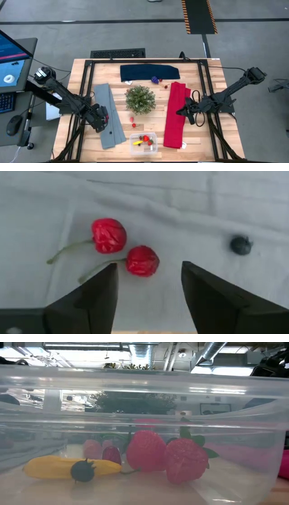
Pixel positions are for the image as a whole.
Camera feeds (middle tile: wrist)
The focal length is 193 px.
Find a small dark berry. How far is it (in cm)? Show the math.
Location: (241, 244)
Opposite edges: (230, 241), (251, 248)
Apparent span = sqrt((251 - 230)^2 + (248 - 241)^2) = 22 px
Actual span: about 1.6 cm
Distance from the camera = focal length * actual span / apparent span = 193 * 1.6 / 22 = 14.0 cm
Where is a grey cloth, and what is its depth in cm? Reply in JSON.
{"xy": [11, 217], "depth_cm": 12.1}
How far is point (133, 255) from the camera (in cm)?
12.9
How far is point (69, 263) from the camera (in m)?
0.125
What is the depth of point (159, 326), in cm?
14.0
